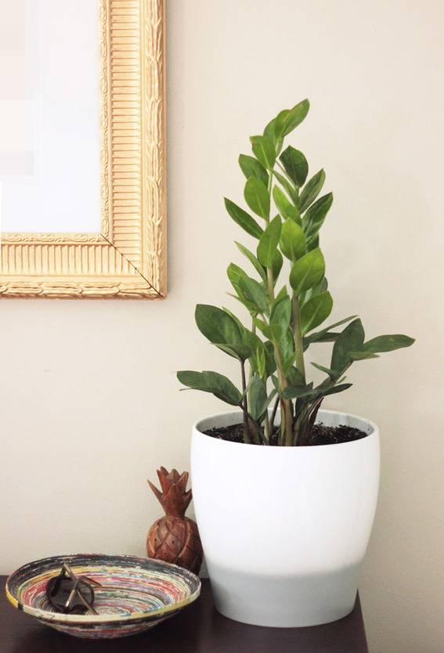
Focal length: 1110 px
bigger (the pineapple figurine crown or the colorful woven bowl at pixel (x=115, y=603)) = The colorful woven bowl
the white ceramic planter width estimate = 0.2 meters
measured distance the sunglasses at pixel (x=71, y=593) to the pineapple figurine crown at pixel (x=172, y=492) = 0.2 meters
